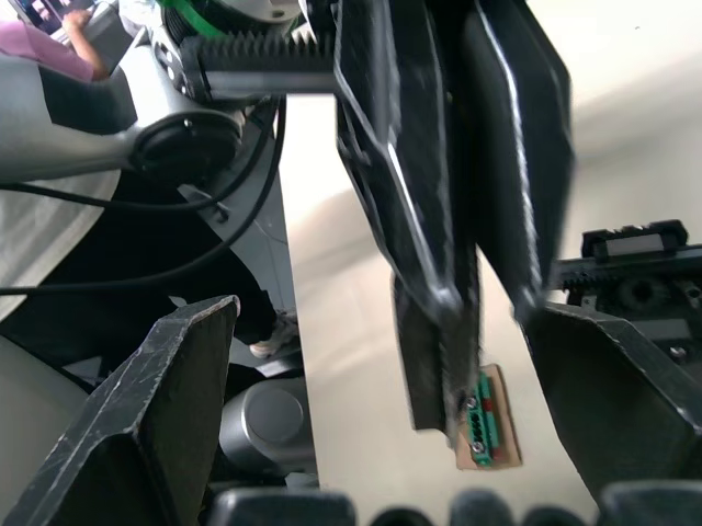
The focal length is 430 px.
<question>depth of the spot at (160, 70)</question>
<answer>8.9 in.</answer>
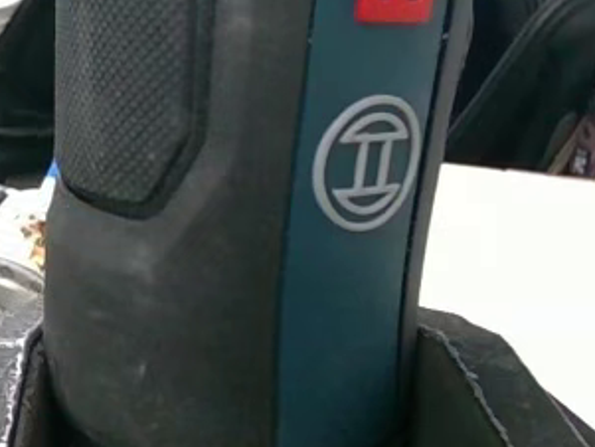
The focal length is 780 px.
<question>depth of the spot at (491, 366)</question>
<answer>3.0 in.</answer>
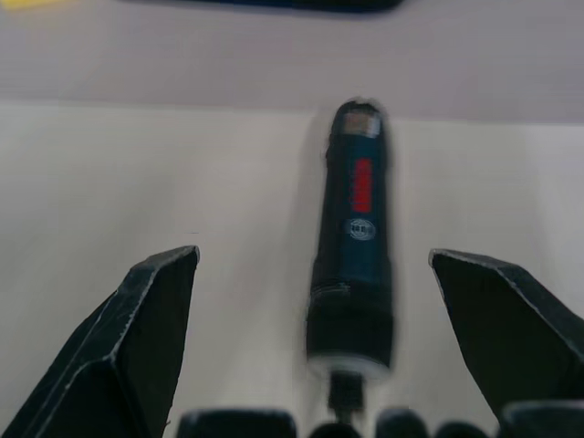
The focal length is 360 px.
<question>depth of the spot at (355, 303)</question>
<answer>5.9 in.</answer>
